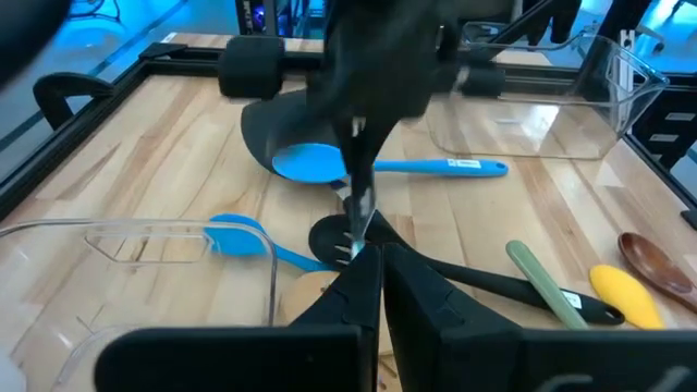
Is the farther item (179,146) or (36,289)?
(179,146)

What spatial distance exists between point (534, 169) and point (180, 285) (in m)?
0.413

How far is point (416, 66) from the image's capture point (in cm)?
16.9

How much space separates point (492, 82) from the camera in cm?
22.9

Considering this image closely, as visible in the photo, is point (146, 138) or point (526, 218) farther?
point (146, 138)

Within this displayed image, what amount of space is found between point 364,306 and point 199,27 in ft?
11.549

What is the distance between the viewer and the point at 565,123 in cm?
42.7

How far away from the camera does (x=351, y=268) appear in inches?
3.40

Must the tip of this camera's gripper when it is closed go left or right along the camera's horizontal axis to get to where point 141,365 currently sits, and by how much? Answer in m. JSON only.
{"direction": "left", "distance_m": 0.031}

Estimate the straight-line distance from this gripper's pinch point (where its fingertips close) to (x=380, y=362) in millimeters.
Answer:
174

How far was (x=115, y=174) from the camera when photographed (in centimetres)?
39.6

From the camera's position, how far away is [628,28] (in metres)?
0.514

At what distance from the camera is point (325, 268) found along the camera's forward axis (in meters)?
0.300

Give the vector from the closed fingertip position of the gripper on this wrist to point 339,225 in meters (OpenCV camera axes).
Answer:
(-0.020, 0.004, 0.200)

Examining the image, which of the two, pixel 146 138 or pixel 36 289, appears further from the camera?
pixel 146 138

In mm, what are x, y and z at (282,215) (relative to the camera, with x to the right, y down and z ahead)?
(-70, 16, 362)

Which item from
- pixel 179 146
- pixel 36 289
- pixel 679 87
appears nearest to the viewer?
pixel 36 289

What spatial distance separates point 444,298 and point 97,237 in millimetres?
368

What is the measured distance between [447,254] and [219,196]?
9.56 inches

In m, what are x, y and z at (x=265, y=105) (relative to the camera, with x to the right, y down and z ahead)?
(-0.098, -0.108, 0.405)

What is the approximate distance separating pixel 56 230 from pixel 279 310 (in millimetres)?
239

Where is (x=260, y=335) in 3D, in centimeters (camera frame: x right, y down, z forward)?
(-0.9, 1.4, 3.6)

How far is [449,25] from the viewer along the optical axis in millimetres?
176

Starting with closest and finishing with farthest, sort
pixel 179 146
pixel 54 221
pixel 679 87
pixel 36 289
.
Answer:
pixel 36 289 → pixel 54 221 → pixel 179 146 → pixel 679 87

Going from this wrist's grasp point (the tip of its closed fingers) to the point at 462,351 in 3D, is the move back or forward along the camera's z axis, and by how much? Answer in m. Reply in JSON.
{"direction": "back", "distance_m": 0.060}

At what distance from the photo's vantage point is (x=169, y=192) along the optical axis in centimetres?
37.9

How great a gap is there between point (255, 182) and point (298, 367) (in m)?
0.377
